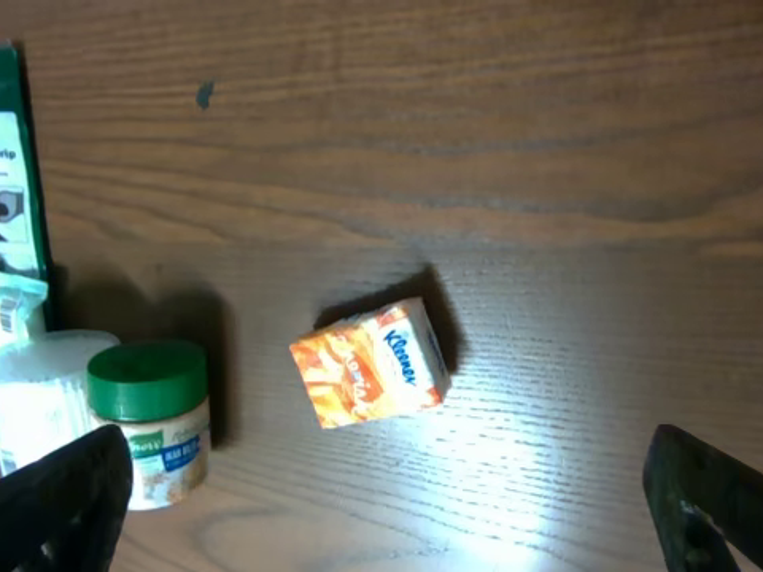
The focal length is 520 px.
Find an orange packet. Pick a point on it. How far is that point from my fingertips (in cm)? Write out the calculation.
Where the fingertips would meet: pixel (380, 472), depth ≈ 9.5 cm
Orange packet: pixel (371, 359), depth ≈ 25.5 cm
Forward = object depth - fingertip depth = 25.5 - 9.5 = 16.0 cm
Right of the fingertips ≈ -0.5 cm
Down from the fingertips ≈ 0.3 cm
Straight-line distance = √(forward² + right² + down²) = √(16.0² + (-0.5)² + 0.3²) = 16.0 cm
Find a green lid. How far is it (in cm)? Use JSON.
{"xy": [148, 375], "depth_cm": 28.4}
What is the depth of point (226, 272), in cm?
31.2
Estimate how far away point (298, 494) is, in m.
0.334
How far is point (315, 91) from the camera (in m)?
0.266
